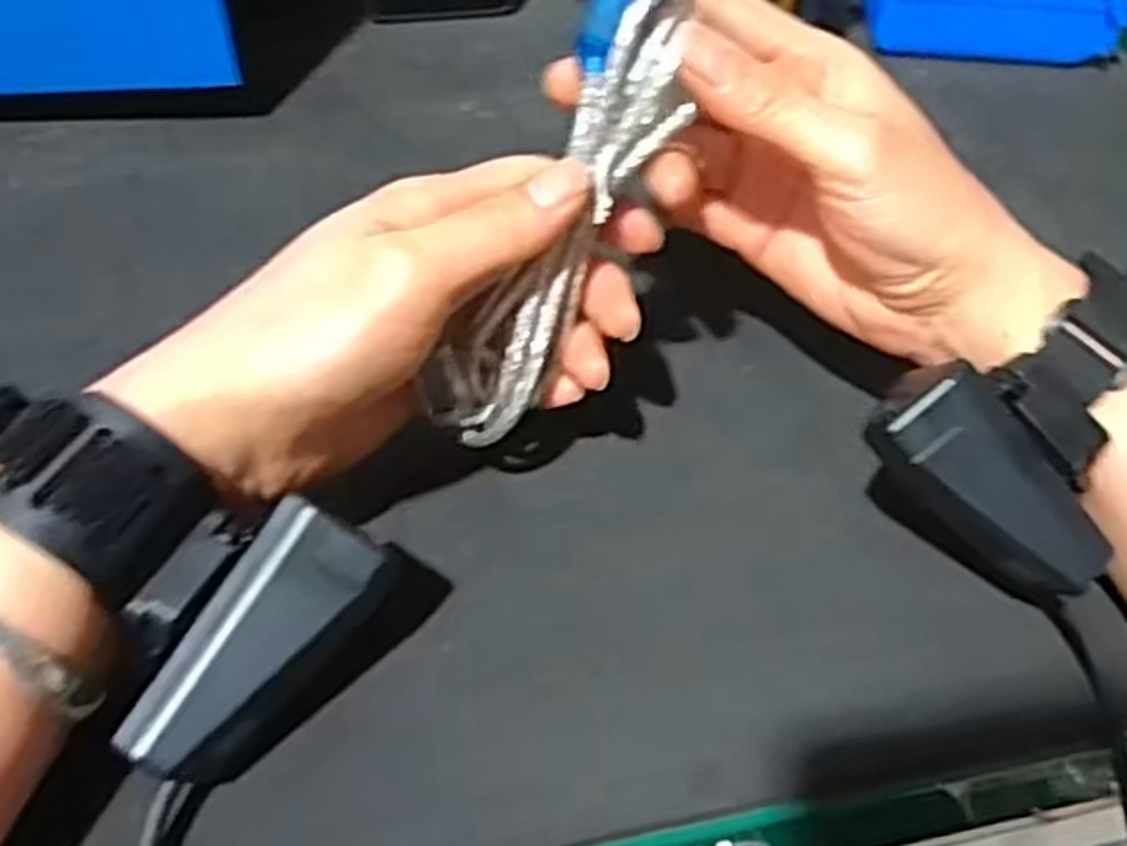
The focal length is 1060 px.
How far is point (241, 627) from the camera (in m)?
0.246
